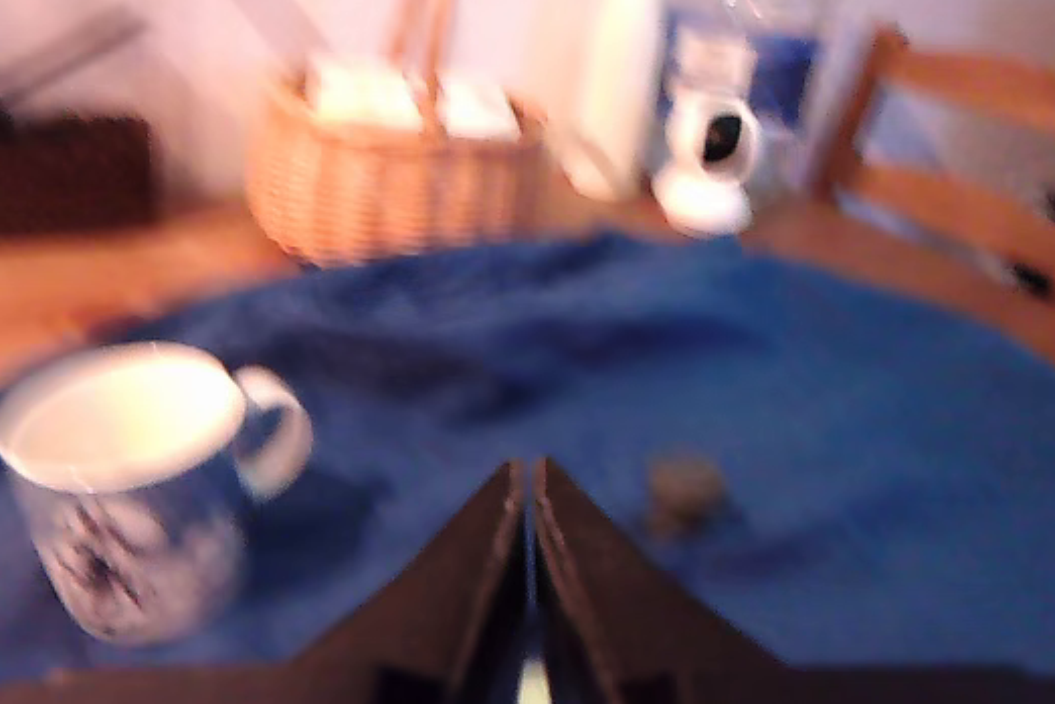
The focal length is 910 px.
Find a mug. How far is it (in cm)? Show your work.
Position in the image: (116, 516)
Edge pixels: (34, 535), (309, 417)
Span in pixels = √((309 − 34)² + (535 − 417)²) = 299 px
Actual span ≈ 11.2 cm
Distance = focal length × actual span / span in pixels = 910 × 11.2 / 299 = 34.1 cm
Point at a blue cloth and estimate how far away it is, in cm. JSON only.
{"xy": [930, 486], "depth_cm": 48.5}
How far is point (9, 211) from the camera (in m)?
0.645
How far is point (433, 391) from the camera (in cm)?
49.9
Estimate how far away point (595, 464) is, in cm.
47.6
